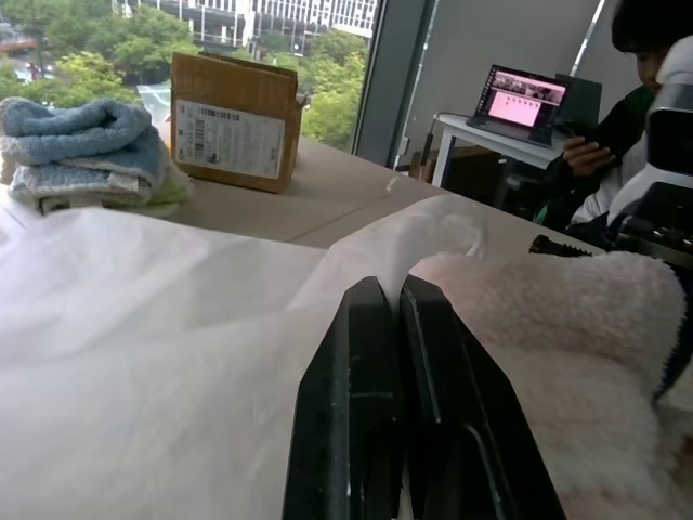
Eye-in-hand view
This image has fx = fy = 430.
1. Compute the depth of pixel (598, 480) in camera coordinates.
86mm from the camera.
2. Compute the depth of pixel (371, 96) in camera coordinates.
1040mm from the camera.
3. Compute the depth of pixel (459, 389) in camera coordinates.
62mm from the camera.
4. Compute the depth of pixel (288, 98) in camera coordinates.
461mm from the camera.
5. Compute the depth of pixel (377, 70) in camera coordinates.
1013mm from the camera.
